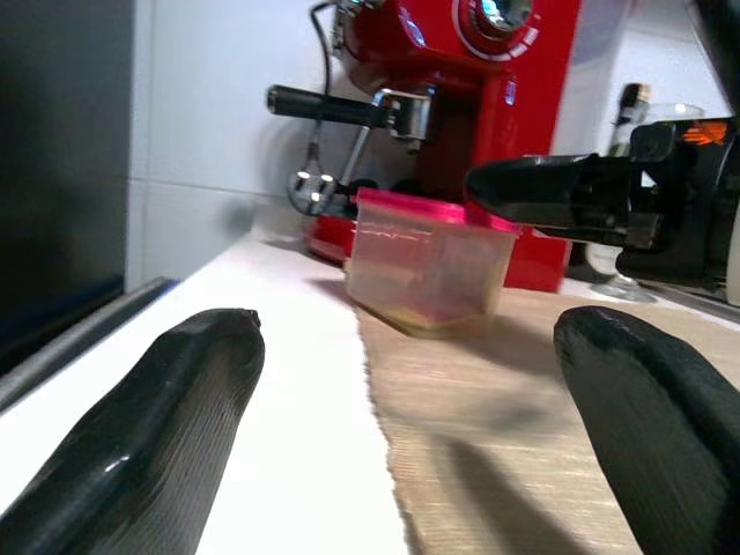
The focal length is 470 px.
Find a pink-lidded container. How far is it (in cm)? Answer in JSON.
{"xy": [428, 266], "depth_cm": 25.2}
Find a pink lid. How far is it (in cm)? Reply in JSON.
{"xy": [441, 211], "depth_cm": 24.8}
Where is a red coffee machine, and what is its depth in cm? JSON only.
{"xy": [464, 75], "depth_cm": 41.3}
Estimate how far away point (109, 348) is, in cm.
18.5
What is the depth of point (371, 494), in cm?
11.6
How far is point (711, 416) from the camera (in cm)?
6.0
